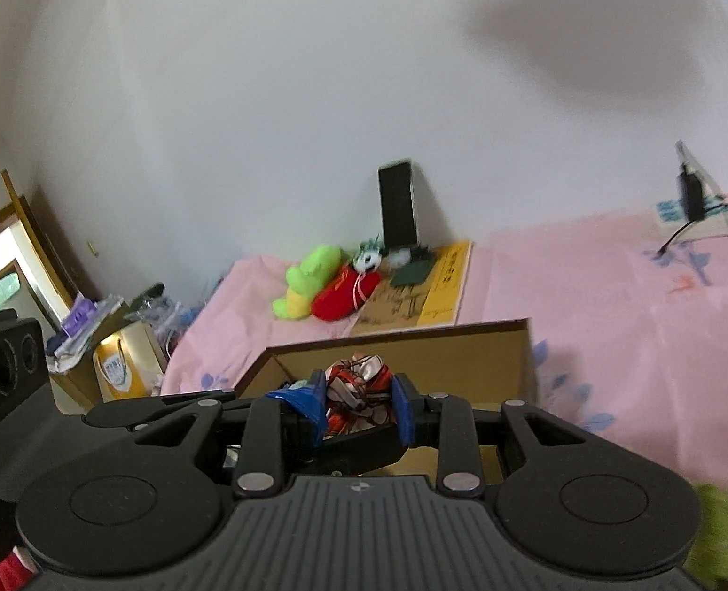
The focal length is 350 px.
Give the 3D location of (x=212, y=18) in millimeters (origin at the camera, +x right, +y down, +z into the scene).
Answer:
(-324, -597, 521)

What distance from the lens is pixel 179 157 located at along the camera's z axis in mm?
787

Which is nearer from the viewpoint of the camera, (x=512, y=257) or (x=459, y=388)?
(x=459, y=388)

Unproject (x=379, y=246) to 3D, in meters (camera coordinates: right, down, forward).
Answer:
(0.028, -0.091, 0.649)

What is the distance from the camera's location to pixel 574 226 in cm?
52.7

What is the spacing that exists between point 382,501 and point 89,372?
1149mm

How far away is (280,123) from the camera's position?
0.64 meters

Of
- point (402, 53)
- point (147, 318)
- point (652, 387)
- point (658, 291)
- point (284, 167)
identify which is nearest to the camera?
point (652, 387)

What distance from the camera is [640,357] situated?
0.28 m

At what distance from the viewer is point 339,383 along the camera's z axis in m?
0.14

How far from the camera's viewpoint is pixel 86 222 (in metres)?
1.19

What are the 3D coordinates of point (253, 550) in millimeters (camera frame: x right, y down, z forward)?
(-18, 40, 43)

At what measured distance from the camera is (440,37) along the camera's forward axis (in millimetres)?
446

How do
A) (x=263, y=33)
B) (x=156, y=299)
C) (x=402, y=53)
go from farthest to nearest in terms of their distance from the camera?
(x=156, y=299)
(x=263, y=33)
(x=402, y=53)

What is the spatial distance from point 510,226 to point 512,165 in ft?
0.38

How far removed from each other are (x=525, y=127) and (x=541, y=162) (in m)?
0.07

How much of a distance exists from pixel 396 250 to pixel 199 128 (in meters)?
0.56

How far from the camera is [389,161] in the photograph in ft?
2.03

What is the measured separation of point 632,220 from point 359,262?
1.672 ft

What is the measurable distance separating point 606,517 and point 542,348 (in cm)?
36.3

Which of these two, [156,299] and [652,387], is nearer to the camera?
[652,387]

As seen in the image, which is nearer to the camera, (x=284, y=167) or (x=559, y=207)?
(x=559, y=207)

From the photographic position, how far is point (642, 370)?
10.42 inches
